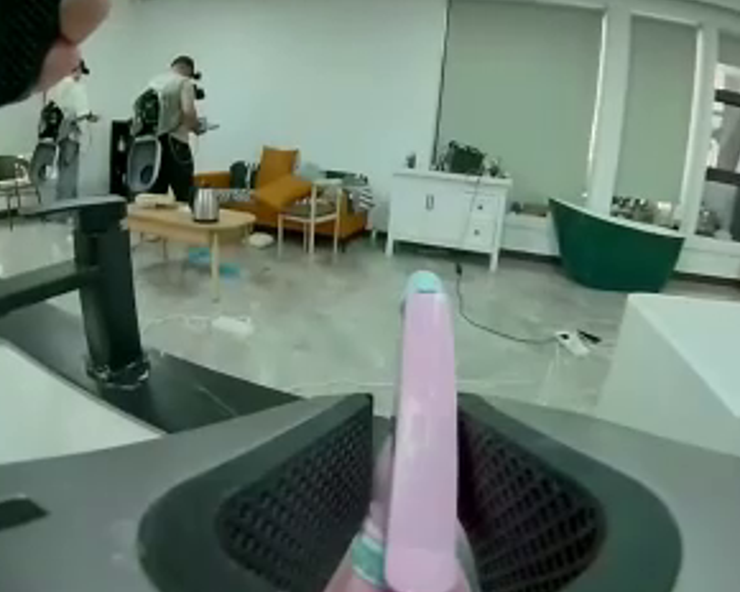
Point <644, 269> sits 8.9 feet from the camera.
Along the camera's viewing axis, point <662, 159> is 9.6 feet out.
The vector from point <182, 284> to point <287, 302> has a length of 2.5 feet.
Looking through the camera, point <468, 93> is about 10.5 feet away.
The range from the camera to point <629, 236> is 8.5 feet.
